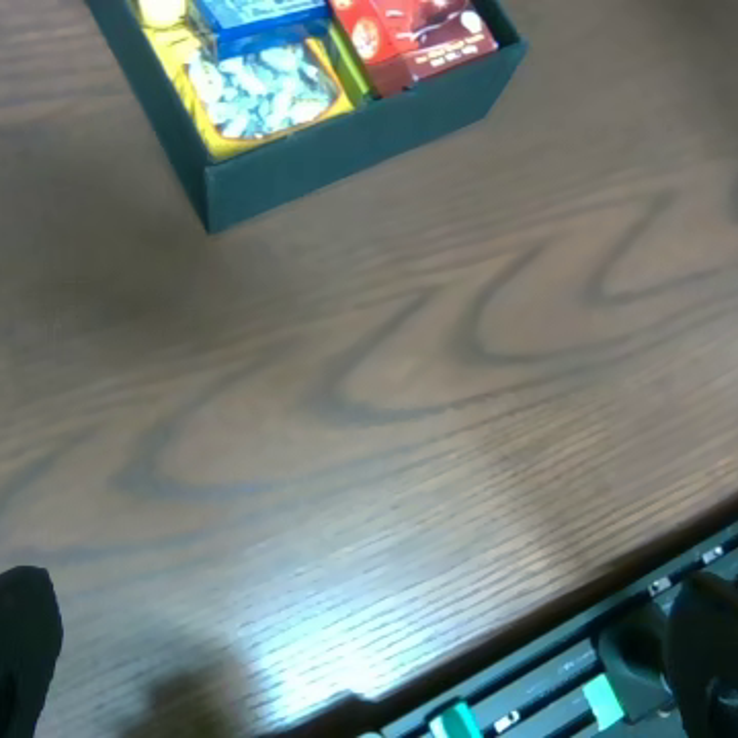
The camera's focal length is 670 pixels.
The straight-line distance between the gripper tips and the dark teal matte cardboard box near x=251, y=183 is 305 millimetres.
